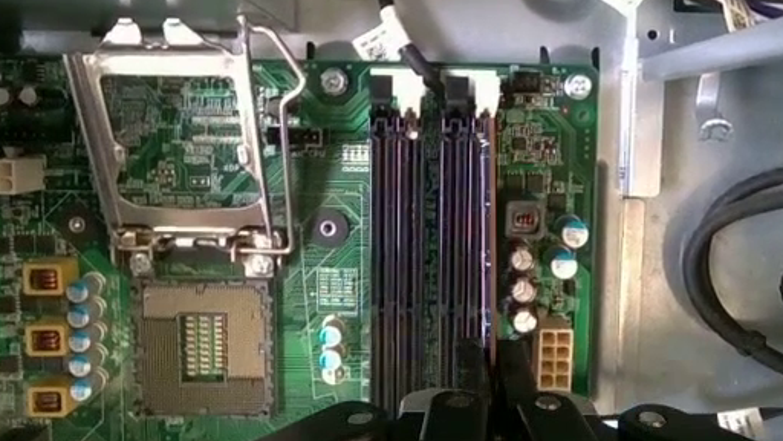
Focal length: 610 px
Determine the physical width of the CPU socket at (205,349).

It's about 4.0 centimetres across.

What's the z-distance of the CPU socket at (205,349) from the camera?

Looks like 18.1 centimetres.

